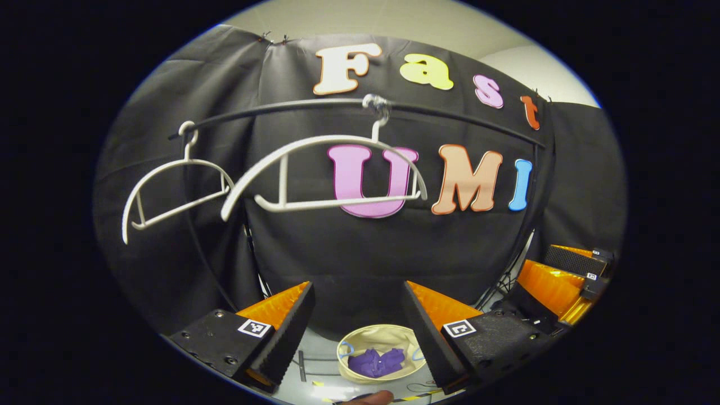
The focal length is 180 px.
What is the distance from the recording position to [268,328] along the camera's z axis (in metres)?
0.062

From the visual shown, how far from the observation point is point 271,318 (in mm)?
80

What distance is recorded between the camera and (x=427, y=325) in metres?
0.077

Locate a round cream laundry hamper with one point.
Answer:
(360, 340)

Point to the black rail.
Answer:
(461,118)

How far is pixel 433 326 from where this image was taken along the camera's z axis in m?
0.074

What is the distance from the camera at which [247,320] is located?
0.219 feet

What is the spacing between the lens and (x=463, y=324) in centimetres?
6.5

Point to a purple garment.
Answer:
(376, 361)

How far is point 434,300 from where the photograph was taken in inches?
4.21
